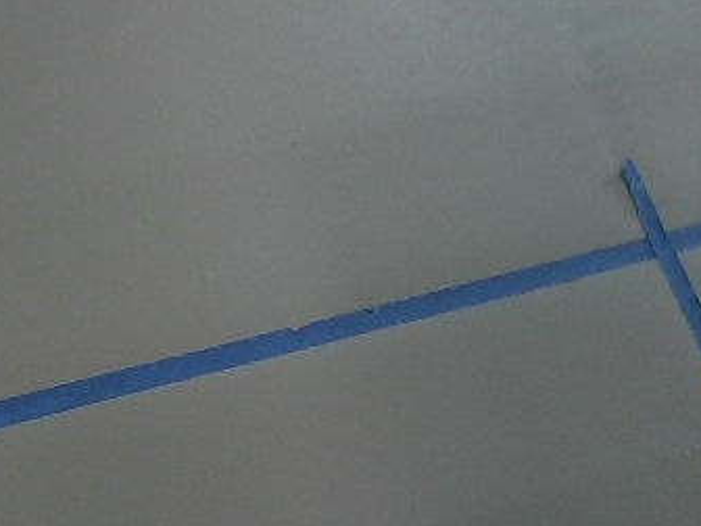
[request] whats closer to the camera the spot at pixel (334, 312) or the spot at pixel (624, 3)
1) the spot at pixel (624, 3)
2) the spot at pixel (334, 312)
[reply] 2)
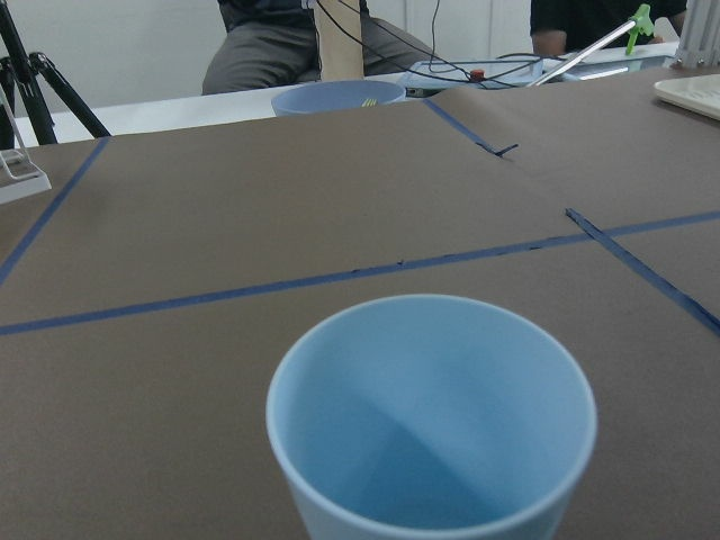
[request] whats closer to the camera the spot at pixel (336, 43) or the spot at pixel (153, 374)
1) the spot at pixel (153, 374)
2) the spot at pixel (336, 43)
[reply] 1)
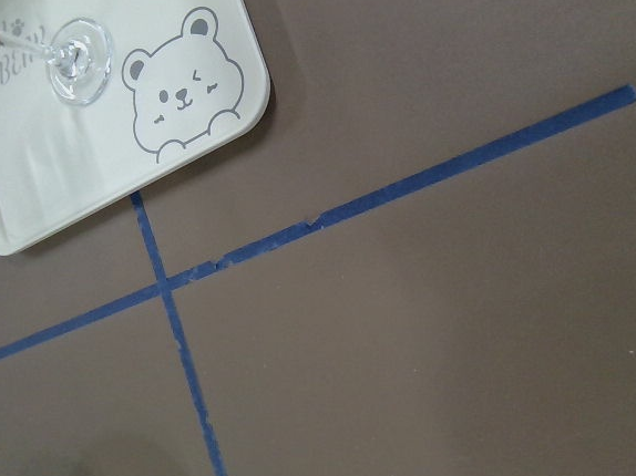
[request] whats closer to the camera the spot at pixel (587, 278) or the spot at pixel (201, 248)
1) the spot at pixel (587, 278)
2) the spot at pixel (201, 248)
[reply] 1)
